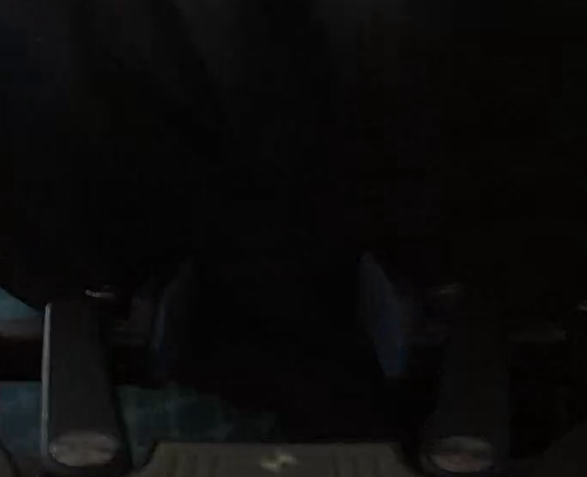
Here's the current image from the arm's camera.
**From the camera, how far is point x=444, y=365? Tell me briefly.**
Measured from the camera, point x=444, y=365 is 7.8 cm away.

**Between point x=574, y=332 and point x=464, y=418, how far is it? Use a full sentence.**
In the real scene, point x=464, y=418 and point x=574, y=332 are separated by 2.7 cm, point to point.

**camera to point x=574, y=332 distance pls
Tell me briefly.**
Point x=574, y=332 appears at a camera distance of 8.4 cm.

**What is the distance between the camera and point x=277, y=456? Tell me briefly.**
The camera's distance to point x=277, y=456 comes out to 6.1 cm.

